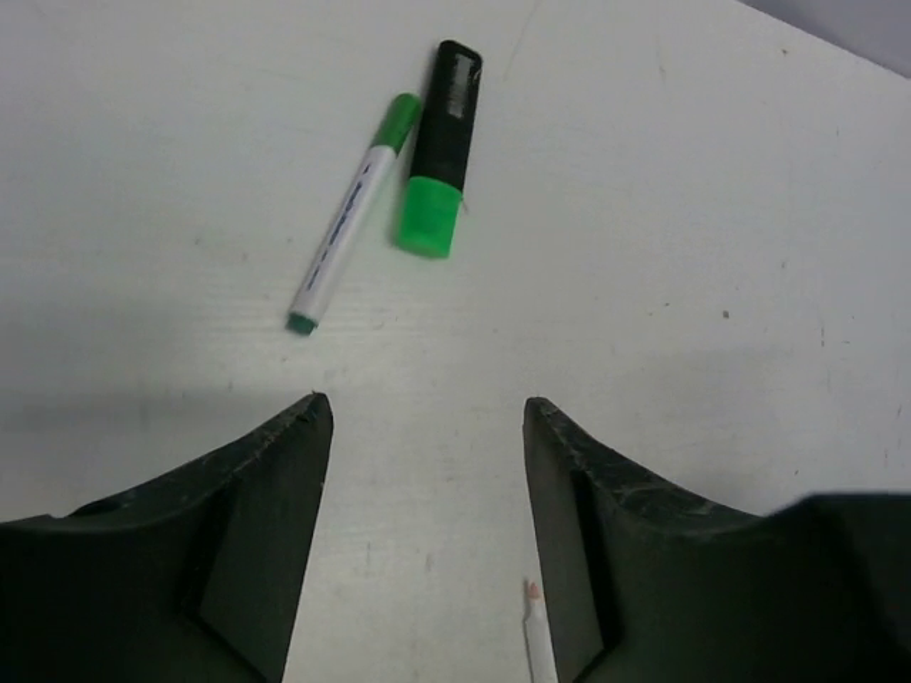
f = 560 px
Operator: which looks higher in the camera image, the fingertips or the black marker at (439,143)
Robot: In the camera image, the black marker at (439,143) appears higher than the fingertips.
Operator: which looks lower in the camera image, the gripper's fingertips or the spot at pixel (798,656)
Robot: The spot at pixel (798,656) is lower in the camera image.
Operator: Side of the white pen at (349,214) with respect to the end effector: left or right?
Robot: Left, I think.
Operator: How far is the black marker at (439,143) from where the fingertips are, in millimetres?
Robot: The fingertips are 160 millimetres from the black marker at (439,143).
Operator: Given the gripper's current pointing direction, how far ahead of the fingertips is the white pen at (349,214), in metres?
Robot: The white pen at (349,214): 0.12 metres.
